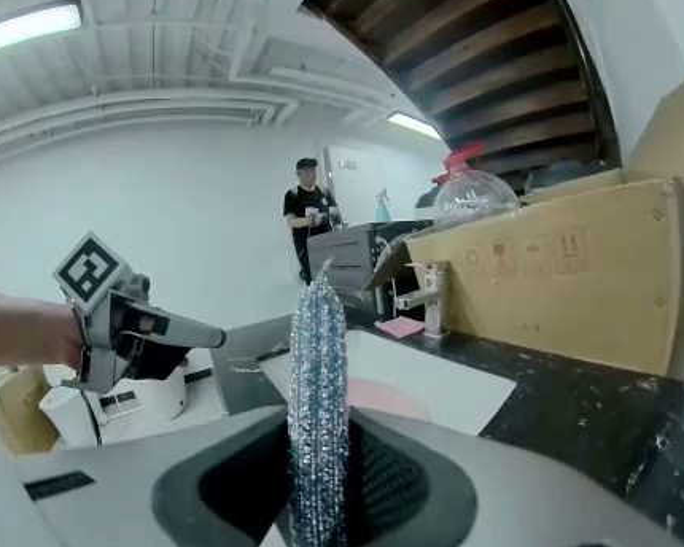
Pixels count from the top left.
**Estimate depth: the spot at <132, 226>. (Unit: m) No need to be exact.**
1.7 metres.

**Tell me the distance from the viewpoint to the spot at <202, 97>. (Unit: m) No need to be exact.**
1.7 metres.

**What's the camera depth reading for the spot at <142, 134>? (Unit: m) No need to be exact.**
1.7 metres.

